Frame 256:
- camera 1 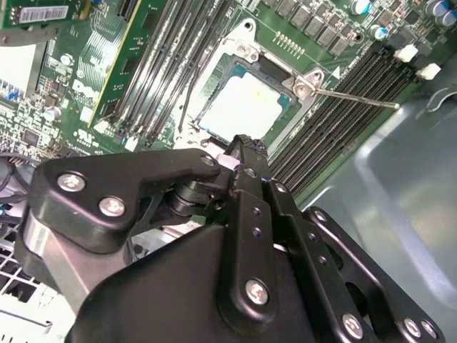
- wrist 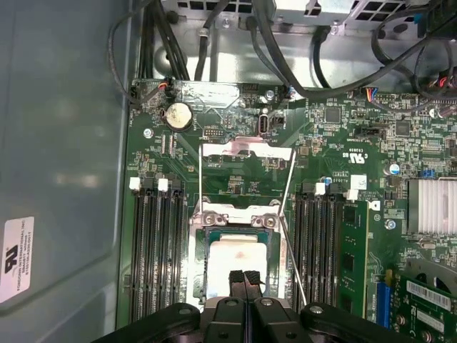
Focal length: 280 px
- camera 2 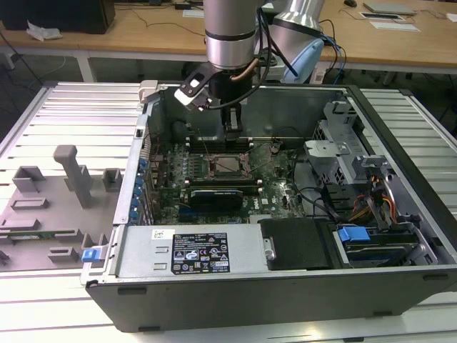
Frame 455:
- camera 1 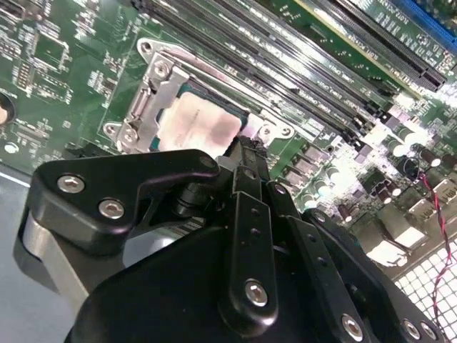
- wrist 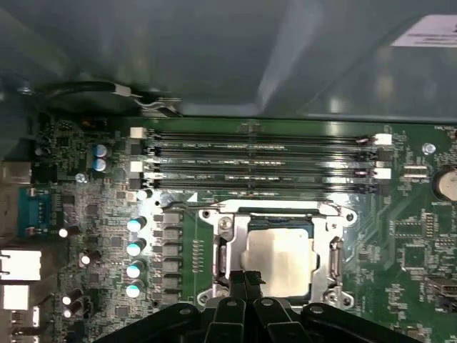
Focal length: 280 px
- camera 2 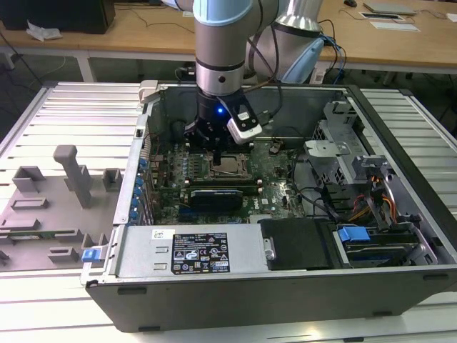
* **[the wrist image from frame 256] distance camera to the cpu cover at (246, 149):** 8.3 inches
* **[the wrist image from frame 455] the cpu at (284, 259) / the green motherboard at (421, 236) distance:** 3.7 inches
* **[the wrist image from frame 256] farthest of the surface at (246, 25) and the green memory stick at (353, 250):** the surface at (246, 25)
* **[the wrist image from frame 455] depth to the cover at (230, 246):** 7.0 inches
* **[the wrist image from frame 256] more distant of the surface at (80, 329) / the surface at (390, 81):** the surface at (390, 81)
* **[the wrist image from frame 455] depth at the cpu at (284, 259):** 7.0 inches
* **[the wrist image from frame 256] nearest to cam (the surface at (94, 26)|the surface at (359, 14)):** the surface at (94, 26)
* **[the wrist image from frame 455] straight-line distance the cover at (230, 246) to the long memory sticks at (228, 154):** 2.3 inches
